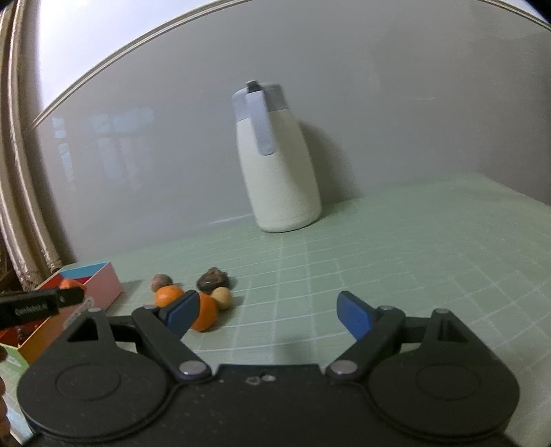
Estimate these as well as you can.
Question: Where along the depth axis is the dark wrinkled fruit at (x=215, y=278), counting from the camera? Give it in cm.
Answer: 30.6

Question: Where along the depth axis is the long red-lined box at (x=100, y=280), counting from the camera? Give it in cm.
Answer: 33.3

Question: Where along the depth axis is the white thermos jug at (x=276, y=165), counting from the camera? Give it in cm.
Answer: 40.5

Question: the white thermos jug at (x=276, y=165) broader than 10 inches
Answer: No.

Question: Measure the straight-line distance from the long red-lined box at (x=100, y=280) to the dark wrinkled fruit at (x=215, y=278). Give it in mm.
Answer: 201

